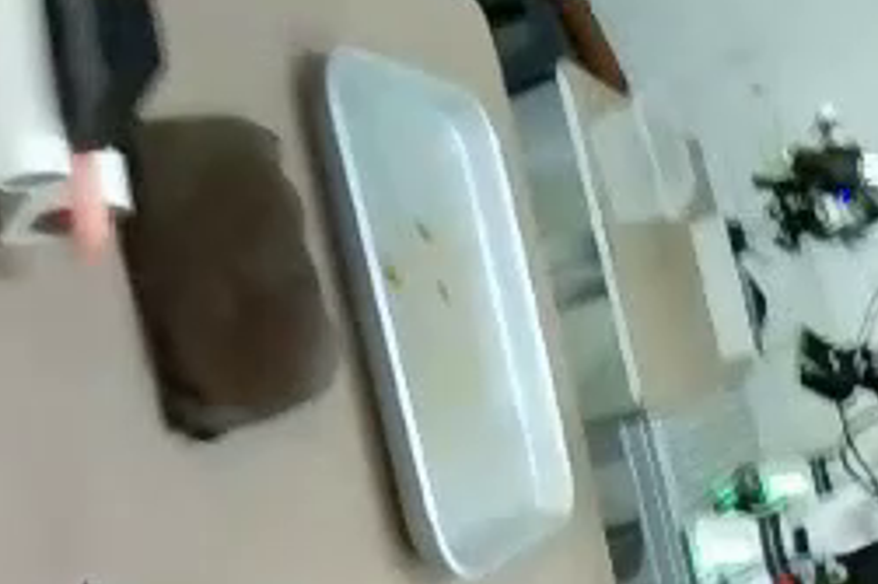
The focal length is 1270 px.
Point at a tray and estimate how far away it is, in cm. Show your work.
Location: (418, 173)
Edge pixels: (387, 60), (507, 560)
Size in the image = √((507 - 387)² + (560 - 60)²) = 514 px
Actual size ≈ 36.7 cm
Depth = focal length × actual size / size in the image = 1270 × 36.7 / 514 = 90.7 cm
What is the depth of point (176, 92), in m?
0.686
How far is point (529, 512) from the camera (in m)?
0.963
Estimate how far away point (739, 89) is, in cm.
383.4
